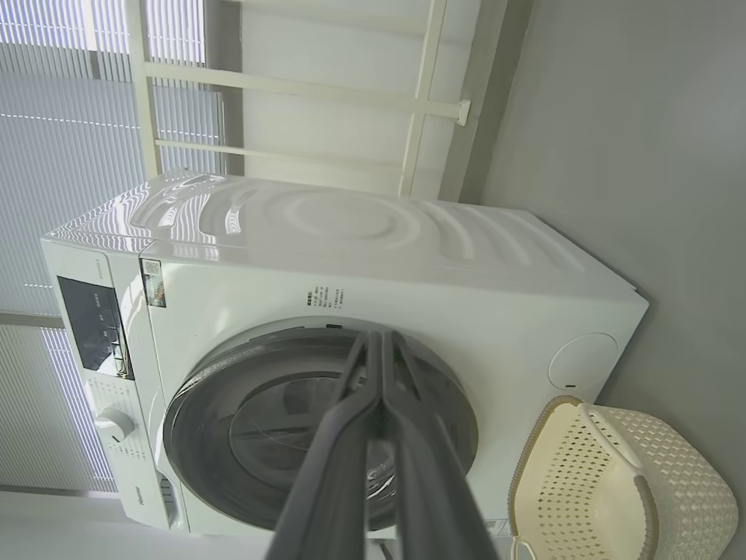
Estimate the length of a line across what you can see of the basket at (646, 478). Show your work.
Physical span ≈ 25.5 cm
Opposite edges: (514, 478), (721, 478)
Span in the image = 721 − 514 = 207 px
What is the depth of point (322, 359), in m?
0.47
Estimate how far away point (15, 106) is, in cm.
119.4
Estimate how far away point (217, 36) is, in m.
1.05
